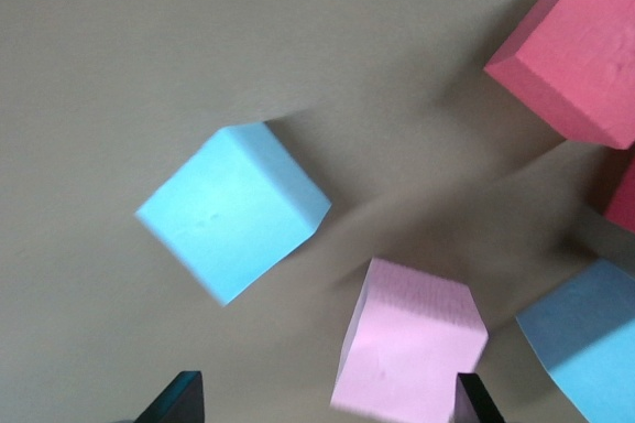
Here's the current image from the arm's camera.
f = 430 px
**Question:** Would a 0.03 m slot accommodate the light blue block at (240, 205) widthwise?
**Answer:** Nope

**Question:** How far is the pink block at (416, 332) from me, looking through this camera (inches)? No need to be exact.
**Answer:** 8

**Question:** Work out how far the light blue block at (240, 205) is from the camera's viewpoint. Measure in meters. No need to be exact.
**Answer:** 0.19

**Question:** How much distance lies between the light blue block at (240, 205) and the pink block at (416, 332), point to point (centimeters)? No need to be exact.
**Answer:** 10

